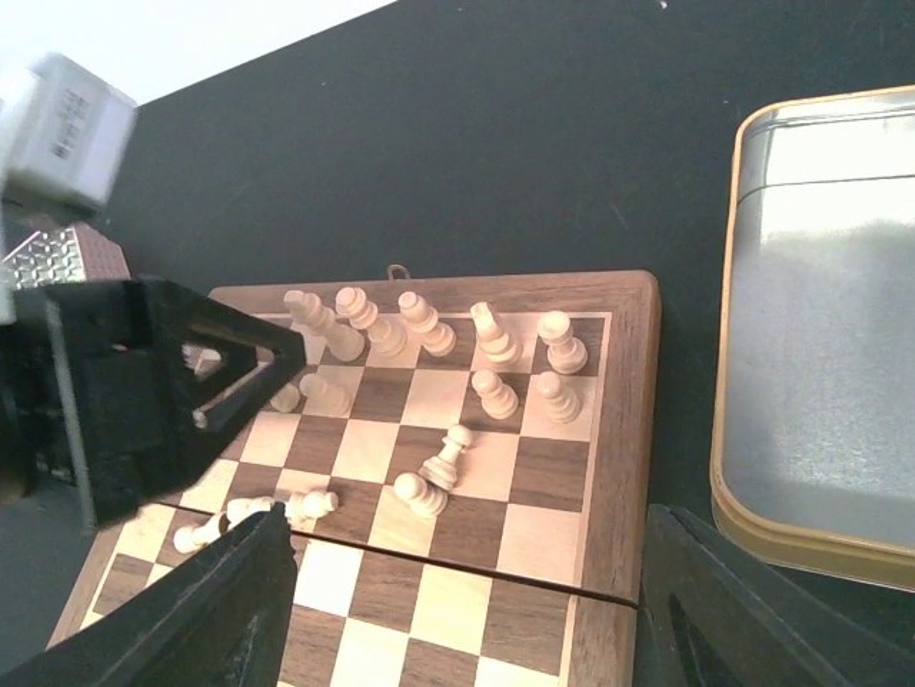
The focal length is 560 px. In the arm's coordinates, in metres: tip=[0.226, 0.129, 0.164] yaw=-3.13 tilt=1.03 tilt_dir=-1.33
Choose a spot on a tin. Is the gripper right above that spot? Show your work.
Tin: at (829, 328)
Spot straight below the gripper: (595, 613)
Error right in the image ≈ 0.110 m
Error up in the image ≈ 0.111 m
Image right, in the arm's axes = (cos(yaw), sin(yaw)) = (cos(-3.13), sin(-3.13)) = (-1.000, -0.012)
Image up, in the arm's axes = (-sin(yaw), cos(yaw)) = (0.012, -1.000)
Move = error right * image right + error up * image up = 0.110 * (-1.000, -0.012) + 0.111 * (0.012, -1.000) = (-0.109, -0.112) m
Goal = tip + move = (0.226, 0.129) + (-0.109, -0.112) = (0.117, 0.017) m
Distance to move = sqrt((-0.109)^2 + (-0.112)^2) = 0.156 m
Lined up (within 0.02 m)? 0.156 >= 0.02, so no
